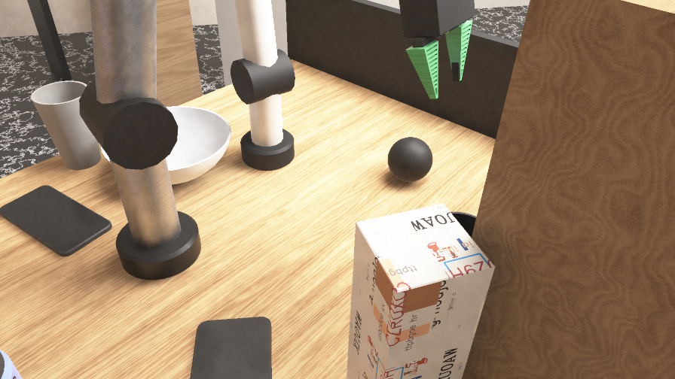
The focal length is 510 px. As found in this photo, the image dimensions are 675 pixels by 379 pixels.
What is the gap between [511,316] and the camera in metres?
0.365

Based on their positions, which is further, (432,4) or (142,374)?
(142,374)

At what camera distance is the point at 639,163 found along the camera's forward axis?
9.98 inches

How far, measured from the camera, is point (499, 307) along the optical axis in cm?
37.1

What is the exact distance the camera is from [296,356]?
0.515m

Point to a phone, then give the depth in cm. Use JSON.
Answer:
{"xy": [55, 219], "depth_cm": 65.8}

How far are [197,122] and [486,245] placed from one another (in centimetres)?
57.9

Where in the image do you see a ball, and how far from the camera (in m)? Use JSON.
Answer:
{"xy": [410, 159], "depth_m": 0.713}

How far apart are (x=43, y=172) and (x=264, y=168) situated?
32.6cm

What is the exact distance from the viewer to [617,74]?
0.245 m

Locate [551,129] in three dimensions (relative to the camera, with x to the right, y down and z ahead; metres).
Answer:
(0.119, -0.033, 0.283)

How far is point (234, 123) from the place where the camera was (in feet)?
2.890

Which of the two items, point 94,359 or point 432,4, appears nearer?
point 432,4

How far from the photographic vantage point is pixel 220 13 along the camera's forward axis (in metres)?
2.424

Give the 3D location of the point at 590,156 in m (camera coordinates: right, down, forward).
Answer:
(0.135, -0.017, 0.272)

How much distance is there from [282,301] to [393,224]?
25.5cm

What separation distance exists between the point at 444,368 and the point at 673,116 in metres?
0.241

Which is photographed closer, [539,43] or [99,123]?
[539,43]

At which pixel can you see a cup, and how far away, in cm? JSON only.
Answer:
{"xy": [67, 123], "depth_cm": 70.7}

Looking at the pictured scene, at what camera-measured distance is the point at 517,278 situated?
34.6cm
